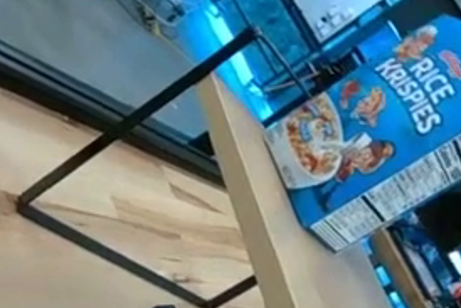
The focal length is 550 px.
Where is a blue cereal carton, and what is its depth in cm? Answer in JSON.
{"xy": [419, 120], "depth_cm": 25.6}
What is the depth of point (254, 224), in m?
0.23
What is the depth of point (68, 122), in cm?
43.5
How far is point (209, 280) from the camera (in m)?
0.51
